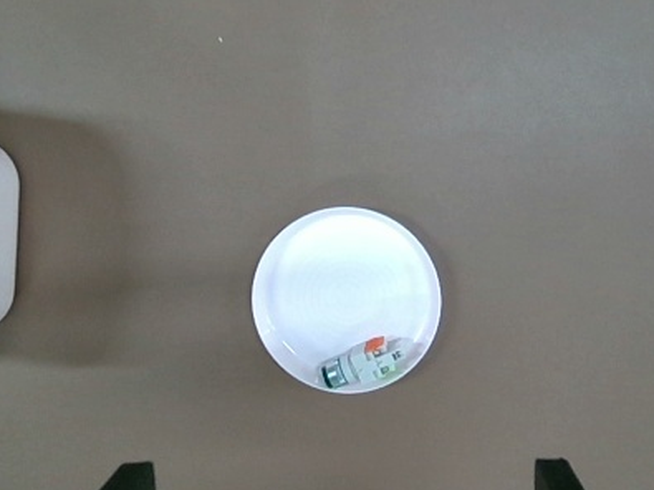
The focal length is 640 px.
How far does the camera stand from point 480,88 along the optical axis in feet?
1.970

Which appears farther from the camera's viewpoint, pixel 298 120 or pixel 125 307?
pixel 125 307

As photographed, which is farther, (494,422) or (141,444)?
(141,444)

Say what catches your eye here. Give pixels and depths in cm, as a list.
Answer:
- pink plate (343, 277): 63.4 cm

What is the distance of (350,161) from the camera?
0.627 m

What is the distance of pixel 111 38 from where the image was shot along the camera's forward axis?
0.645 m

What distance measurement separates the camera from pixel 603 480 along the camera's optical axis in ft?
2.063

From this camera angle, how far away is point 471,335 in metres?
0.630

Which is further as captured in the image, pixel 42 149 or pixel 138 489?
pixel 42 149

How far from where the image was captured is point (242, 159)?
0.641 m

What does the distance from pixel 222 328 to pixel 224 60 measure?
0.875 ft

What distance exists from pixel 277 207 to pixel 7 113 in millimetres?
287

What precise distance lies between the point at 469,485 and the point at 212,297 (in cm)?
32.6

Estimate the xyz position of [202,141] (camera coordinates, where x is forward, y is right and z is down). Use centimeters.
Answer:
(64.5, -12.1, -10.2)

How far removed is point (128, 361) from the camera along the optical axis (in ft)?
2.241

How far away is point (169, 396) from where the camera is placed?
2.236ft

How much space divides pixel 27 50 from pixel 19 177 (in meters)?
0.127

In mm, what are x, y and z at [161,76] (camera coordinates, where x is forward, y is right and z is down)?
(643, -161, -165)
